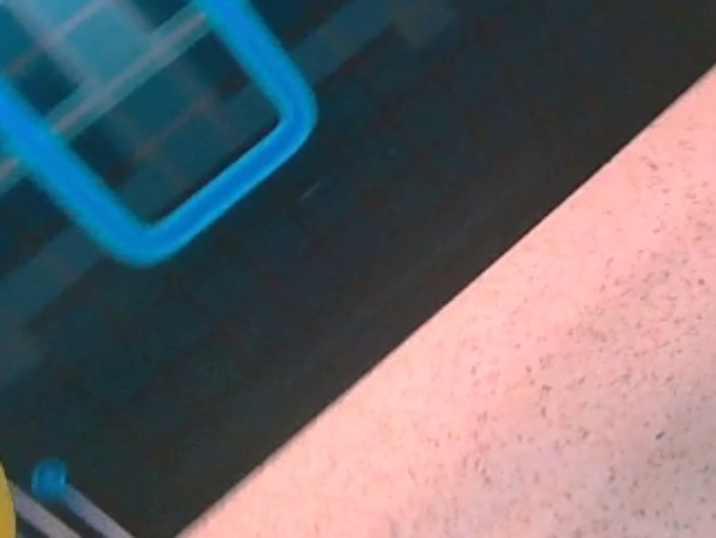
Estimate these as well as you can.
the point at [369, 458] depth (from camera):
49.2 centimetres
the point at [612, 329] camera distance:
44.8 centimetres
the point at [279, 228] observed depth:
49.3 centimetres
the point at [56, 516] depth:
51.0 centimetres
